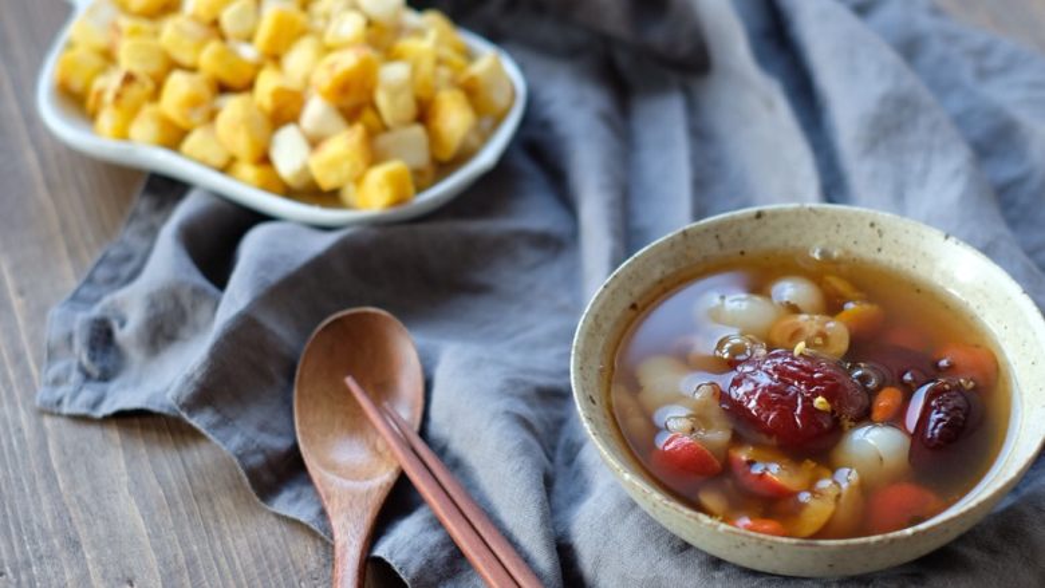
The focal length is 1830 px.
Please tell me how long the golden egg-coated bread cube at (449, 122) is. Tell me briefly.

Estimated 2.2 centimeters.

